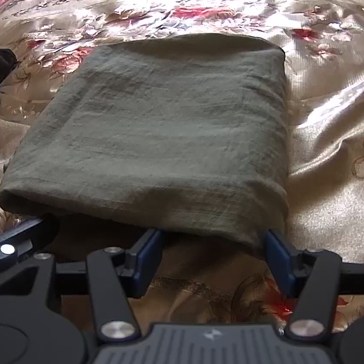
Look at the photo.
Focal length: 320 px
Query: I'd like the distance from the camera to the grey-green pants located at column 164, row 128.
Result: ~21.9 centimeters
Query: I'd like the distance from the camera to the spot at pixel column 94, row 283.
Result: ~7.6 centimeters
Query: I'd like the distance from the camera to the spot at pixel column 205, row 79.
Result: ~25.6 centimeters
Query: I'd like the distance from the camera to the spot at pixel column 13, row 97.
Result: ~36.0 centimeters
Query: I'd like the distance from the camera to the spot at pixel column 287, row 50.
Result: ~32.2 centimeters
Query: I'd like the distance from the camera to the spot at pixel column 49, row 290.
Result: ~7.3 centimeters
